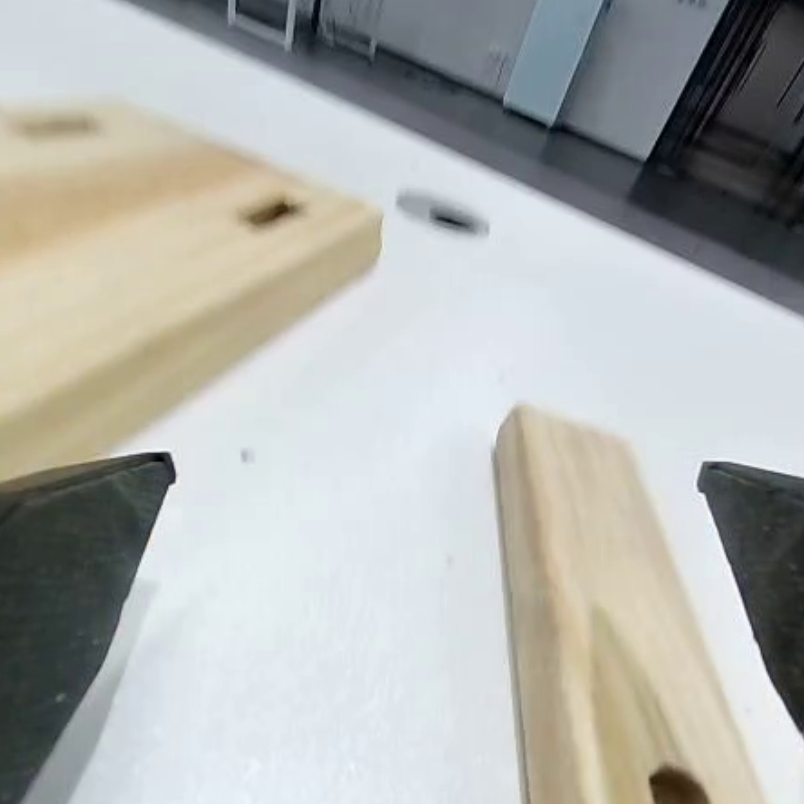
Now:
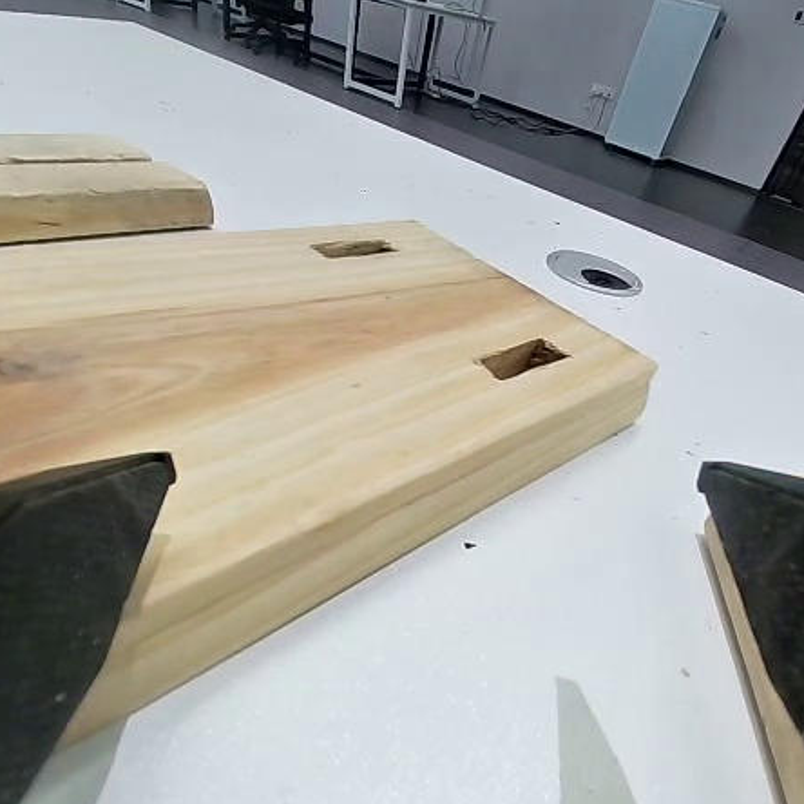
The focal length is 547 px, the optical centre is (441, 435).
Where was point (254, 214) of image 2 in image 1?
hidden
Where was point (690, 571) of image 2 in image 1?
[476, 476]
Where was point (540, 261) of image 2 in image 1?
[389, 199]
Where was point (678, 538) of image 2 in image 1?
[471, 449]
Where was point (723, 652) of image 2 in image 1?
[491, 543]
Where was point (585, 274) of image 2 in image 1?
[434, 213]
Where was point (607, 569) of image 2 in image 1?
[393, 476]
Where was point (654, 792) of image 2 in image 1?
[395, 662]
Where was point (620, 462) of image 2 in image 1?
[429, 383]
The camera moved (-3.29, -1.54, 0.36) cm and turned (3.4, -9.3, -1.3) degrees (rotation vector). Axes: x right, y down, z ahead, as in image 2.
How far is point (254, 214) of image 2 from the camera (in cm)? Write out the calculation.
Match in image 1: hidden, so can't triangulate
Estimated depth ≈ 28.0 cm
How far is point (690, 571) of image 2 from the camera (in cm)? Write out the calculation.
Match in image 1: (476, 476)
Lens distortion: small
Corrected for the turn = (476, 476) rotated by (-3.4, 9.3, 1.3) degrees = (566, 512)
Parallax in x = 566 - 690 = -124 px
Pixels from centre = 566 - 441 = 125 px
Depth = (focal length × move right - pixels from centre × move ahead) / parallax = (547 × (-3.29) - 125 × 0.36) / (-124) = (-1799.63 - 45) / (-124) = -1844.63 / (-124) = 14.9 cm
